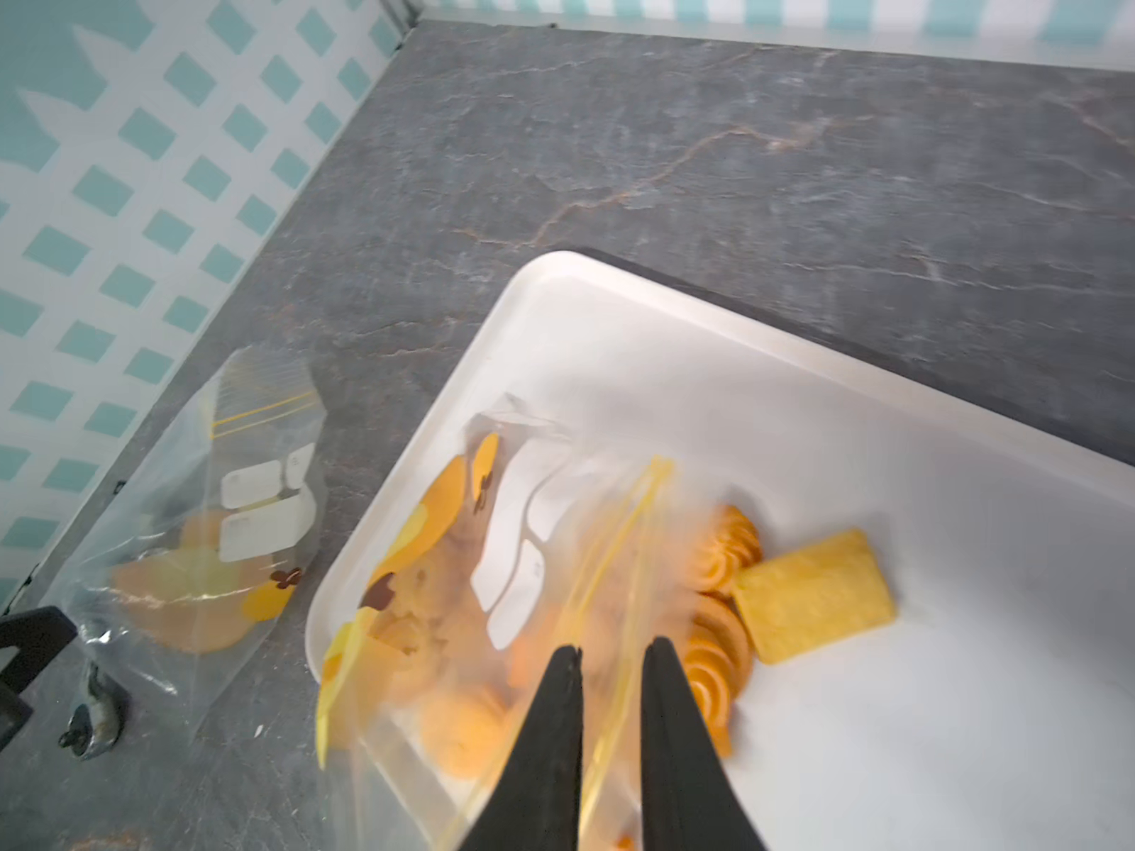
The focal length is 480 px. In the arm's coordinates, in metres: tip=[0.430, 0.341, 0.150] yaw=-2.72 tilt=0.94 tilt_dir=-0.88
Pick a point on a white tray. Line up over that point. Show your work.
White tray: pixel (970, 480)
Going straight down, the gripper lands at: (608, 683)
Gap right in the picture ≈ 0.112 m
Gap up in the picture ≈ 0.066 m
Picture right, in the arm's axes = (cos(yaw), sin(yaw)) = (cos(-2.72), sin(-2.72)) = (-0.912, -0.409)
Picture up, in the arm's axes = (-sin(yaw), cos(yaw)) = (0.409, -0.912)
Move = gap right × picture right + gap up × picture up = 0.112 × (-0.912, -0.409) + 0.066 × (0.409, -0.912) = (-0.075, -0.106) m
Goal = tip + move = (0.430, 0.341) + (-0.075, -0.106) = (0.355, 0.235) m
Distance to move = √((-0.075)² + (-0.106)²) = 0.130 m
Already lined up (within 0.02 m)? 0.130 ≥ 0.02, so no
